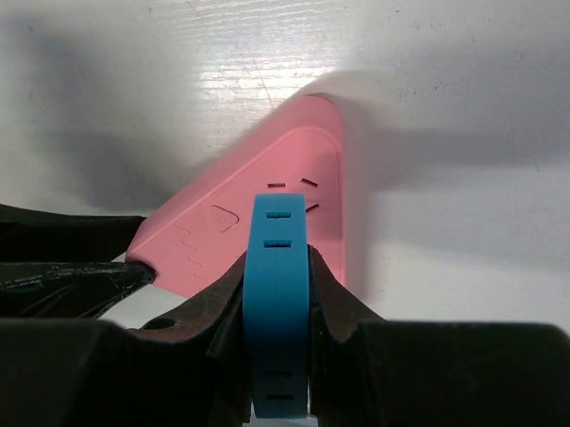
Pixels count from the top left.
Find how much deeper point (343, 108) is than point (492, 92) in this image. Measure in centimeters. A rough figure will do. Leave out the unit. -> 2
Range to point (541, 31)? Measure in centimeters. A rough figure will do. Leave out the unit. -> 12
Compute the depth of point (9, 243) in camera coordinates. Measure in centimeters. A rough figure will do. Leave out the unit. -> 19
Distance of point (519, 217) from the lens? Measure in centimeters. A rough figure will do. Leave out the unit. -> 17
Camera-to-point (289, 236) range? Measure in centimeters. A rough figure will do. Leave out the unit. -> 11
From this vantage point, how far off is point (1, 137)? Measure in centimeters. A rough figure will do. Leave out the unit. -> 25
